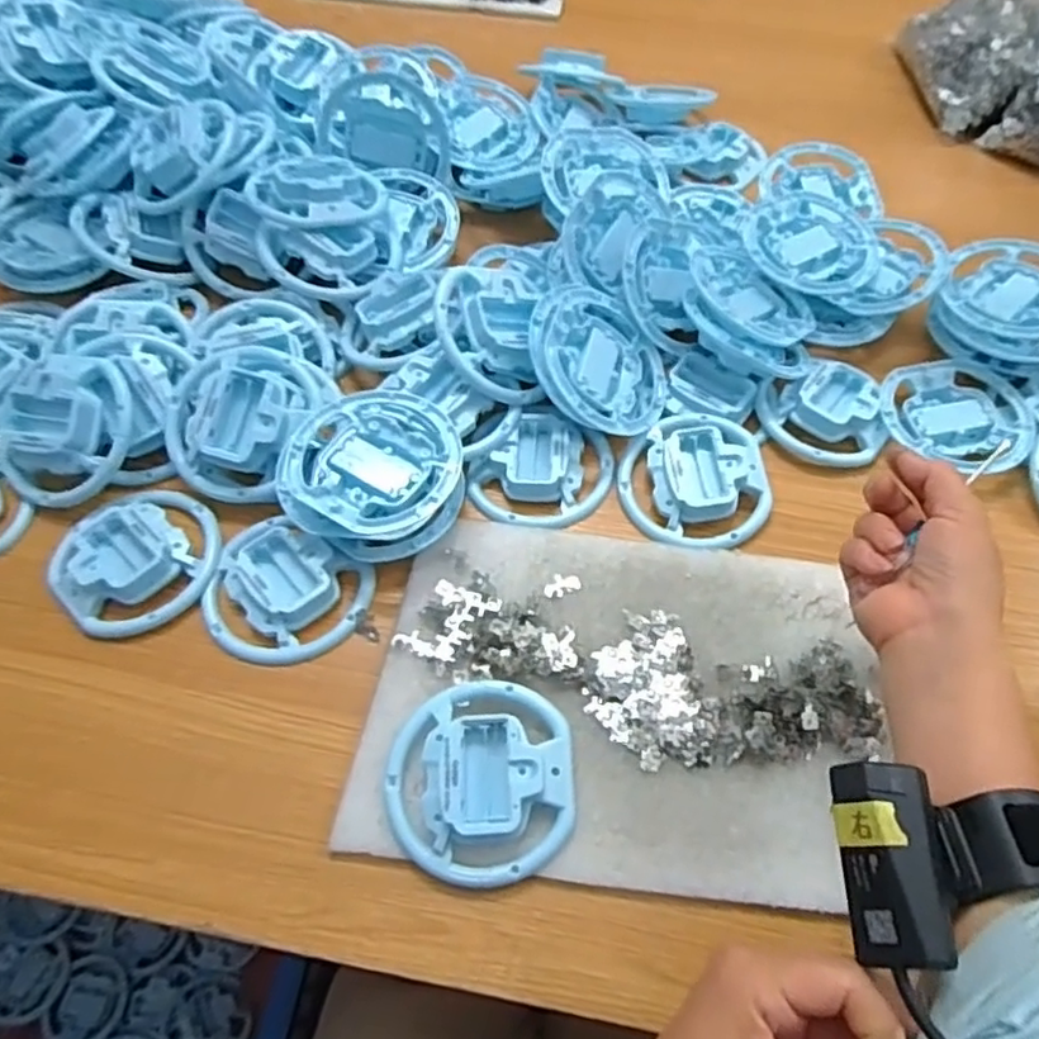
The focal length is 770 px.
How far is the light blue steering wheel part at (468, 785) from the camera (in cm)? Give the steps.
Edges: (478, 680), (478, 890)
True span ≈ 11.1 cm
Apparent span = 890 - 680 = 210 px
Distance = focal length * true span / apparent span = 770 * 11.1 / 210 = 40.7 cm
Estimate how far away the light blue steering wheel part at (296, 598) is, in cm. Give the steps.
Edges: (220, 551), (358, 629)
True span ≈ 9.7 cm
Apparent span = sqrt((358 - 220)^2 + (629 - 551)^2) = 159 px
Distance = focal length * true span / apparent span = 770 * 9.7 / 159 = 47.0 cm
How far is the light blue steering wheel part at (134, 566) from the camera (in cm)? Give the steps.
Edges: (48, 565), (214, 565)
True span ≈ 10.5 cm
Apparent span = 214 - 48 = 166 px
Distance = focal length * true span / apparent span = 770 * 10.5 / 166 = 48.7 cm
